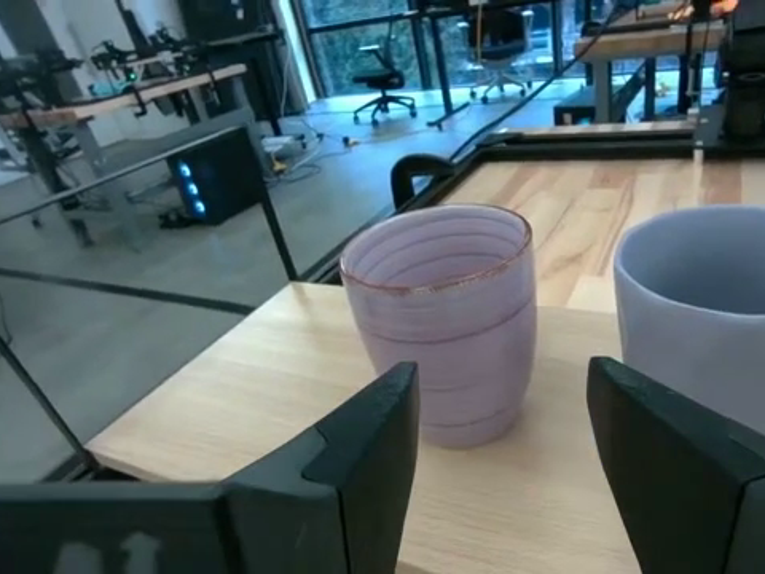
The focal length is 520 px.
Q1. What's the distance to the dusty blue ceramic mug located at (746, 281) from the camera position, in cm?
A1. 23.1 cm

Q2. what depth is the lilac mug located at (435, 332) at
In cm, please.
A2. 20.8 cm

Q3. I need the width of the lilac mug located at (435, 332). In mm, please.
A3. 78 mm

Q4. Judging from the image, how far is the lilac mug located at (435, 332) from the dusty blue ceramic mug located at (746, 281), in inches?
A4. 5.6 in

